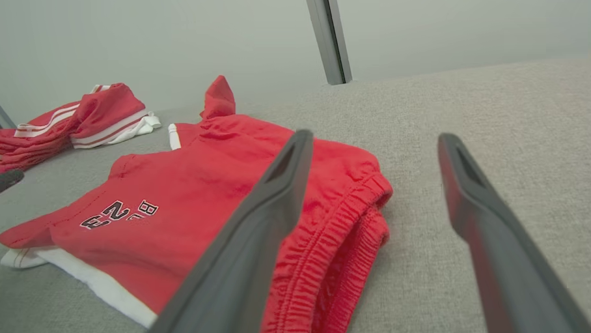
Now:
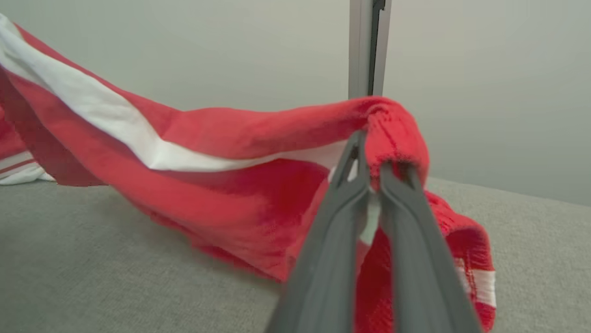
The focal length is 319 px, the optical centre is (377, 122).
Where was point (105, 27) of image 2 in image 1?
[119, 58]
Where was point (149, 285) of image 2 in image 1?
hidden
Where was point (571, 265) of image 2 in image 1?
[483, 76]
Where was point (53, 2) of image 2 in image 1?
[69, 52]
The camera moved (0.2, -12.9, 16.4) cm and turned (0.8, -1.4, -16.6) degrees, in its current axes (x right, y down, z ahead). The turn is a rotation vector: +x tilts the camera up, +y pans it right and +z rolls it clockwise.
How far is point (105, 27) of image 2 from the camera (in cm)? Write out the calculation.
In image 1: (119, 58)
Lens distortion: too large to triangulate
Depth ≈ 64.2 cm
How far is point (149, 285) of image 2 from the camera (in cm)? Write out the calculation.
In image 1: hidden, so can't triangulate
Depth ≈ 20.6 cm
